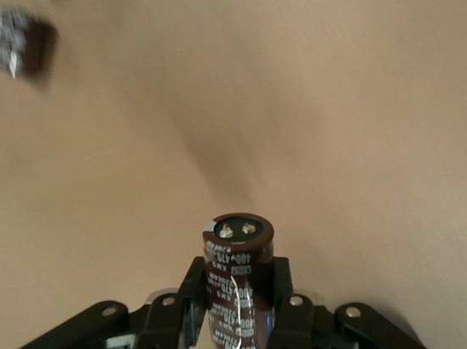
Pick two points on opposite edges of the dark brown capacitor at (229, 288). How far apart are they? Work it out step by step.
Actual size ≈ 2.8 cm
Edge pixels: (206, 288), (271, 288)
Size in pixels = 271 − 206 = 65 px
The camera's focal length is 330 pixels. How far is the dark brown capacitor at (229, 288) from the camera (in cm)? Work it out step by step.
Distance = focal length × actual size ÷ size in pixels = 330 × 2.8 ÷ 65 = 14.2 cm
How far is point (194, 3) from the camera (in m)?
0.225
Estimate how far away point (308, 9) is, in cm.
20.9
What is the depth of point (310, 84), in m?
0.219
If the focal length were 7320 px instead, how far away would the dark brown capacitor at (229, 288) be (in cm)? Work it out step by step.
Distance = focal length × actual size ÷ size in pixels = 7320 × 2.8 ÷ 65 = 315.3 cm
